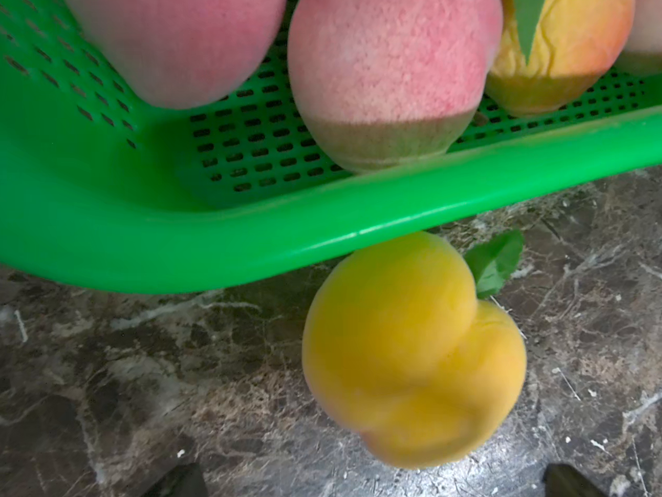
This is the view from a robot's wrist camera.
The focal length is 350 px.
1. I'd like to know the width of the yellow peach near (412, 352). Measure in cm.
6 cm
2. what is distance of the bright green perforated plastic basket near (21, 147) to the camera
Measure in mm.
82 mm
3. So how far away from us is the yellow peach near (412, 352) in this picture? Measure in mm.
105 mm
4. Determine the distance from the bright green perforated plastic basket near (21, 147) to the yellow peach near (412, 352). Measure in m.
0.11 m
